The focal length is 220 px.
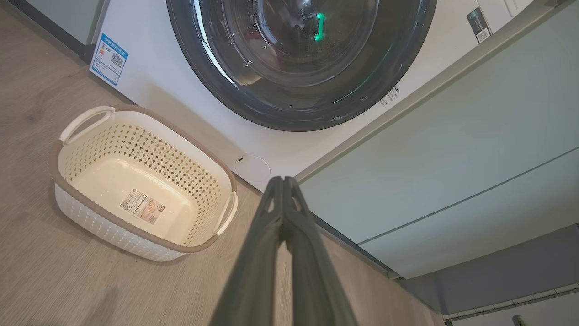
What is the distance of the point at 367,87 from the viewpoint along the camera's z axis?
0.468 meters

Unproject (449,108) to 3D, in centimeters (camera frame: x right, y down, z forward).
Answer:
(37.4, -12.8, 51.3)

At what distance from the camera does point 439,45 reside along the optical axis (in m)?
0.424

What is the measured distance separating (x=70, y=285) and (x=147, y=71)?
462 mm

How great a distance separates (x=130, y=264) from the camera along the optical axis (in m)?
0.428

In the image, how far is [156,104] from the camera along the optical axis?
59.2 cm

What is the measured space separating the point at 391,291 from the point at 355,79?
1.080 meters

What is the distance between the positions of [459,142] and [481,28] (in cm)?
27.8

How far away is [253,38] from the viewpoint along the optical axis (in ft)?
1.566

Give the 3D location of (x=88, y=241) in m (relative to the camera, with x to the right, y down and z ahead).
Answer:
(-0.366, 0.143, 0.399)

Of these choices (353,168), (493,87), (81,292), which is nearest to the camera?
(81,292)

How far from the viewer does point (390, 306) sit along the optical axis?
1.022 metres

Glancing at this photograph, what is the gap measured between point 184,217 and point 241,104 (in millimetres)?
305

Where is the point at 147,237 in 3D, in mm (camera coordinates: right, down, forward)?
(-219, 115, 345)

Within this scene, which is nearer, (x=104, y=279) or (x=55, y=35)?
(x=104, y=279)

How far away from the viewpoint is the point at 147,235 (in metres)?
0.345

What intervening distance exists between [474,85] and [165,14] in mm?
677

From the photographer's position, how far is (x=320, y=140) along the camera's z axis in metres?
0.603

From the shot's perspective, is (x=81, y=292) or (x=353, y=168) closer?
(x=81, y=292)

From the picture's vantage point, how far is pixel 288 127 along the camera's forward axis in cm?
54.0

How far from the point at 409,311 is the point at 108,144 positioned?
1.423 metres

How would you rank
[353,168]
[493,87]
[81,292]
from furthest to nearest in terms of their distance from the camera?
[353,168] → [493,87] → [81,292]

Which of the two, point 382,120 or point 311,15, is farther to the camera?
point 382,120
